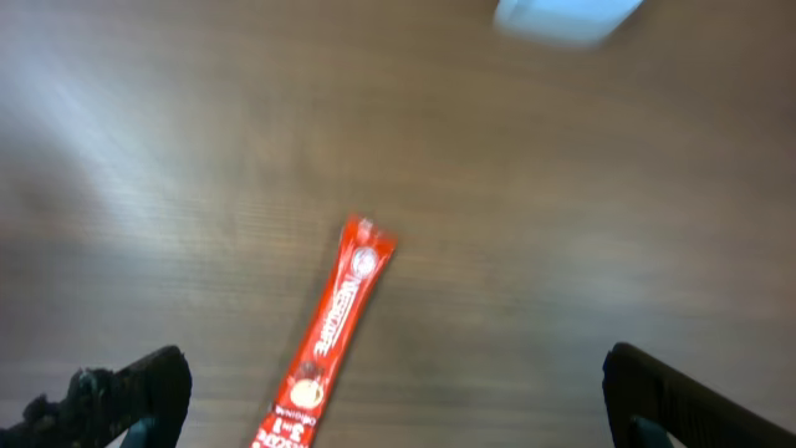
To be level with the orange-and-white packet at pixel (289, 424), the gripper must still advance 8.7 centimetres.
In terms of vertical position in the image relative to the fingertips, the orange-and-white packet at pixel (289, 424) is further down.
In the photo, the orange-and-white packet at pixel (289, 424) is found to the left of the gripper.
